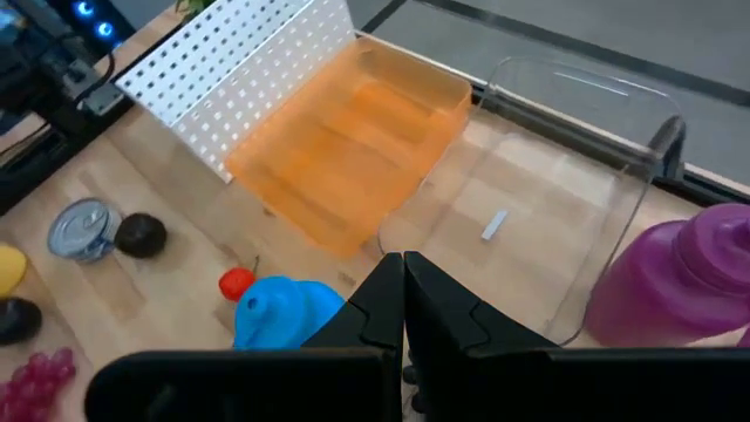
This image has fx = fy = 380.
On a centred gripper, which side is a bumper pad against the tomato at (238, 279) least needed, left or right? Right.
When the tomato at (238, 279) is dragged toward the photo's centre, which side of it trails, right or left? Left.
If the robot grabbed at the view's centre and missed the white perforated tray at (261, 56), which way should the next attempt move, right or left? Left.
